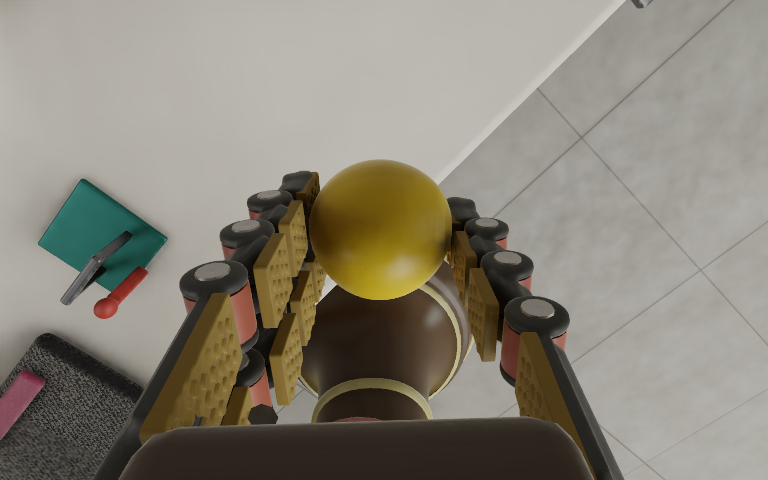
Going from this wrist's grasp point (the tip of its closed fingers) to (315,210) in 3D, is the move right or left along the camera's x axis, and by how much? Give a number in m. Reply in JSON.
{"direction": "left", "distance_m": 0.022}

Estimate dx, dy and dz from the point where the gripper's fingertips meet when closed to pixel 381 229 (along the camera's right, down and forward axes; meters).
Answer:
(0.000, -0.004, -0.031)

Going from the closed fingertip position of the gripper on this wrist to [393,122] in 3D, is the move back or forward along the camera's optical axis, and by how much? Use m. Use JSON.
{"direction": "forward", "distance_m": 0.227}

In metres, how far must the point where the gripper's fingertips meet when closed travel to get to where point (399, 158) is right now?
0.252

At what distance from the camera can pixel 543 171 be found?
117.7cm

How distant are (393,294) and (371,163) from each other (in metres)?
0.044

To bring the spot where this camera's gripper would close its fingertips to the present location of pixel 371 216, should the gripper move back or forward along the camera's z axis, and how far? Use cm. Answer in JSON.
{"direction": "back", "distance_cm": 3.0}

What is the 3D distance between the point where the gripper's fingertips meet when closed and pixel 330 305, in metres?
0.910

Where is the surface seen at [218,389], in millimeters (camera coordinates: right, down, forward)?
(-31, 28, 86)

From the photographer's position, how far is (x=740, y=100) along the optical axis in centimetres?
110.4

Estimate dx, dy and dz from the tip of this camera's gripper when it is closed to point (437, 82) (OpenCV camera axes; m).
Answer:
(0.045, -0.132, 0.213)

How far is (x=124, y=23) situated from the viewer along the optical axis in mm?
364

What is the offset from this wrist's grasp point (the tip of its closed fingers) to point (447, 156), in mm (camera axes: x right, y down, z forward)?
(57, -75, 240)

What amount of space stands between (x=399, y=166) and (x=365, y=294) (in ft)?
0.144

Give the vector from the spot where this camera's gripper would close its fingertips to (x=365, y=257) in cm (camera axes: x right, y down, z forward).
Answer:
(-0.5, 0.4, -2.9)

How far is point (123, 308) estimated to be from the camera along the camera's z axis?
18.73 inches

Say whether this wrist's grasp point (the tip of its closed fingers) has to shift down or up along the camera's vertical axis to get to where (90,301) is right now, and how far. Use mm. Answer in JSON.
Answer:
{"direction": "down", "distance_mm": 62}

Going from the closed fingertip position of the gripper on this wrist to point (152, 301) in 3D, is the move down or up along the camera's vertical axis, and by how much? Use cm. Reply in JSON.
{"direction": "down", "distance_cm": 6.2}

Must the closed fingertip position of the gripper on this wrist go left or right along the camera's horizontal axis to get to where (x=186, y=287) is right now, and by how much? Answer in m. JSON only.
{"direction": "left", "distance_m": 0.042}

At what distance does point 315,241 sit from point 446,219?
4.4 centimetres
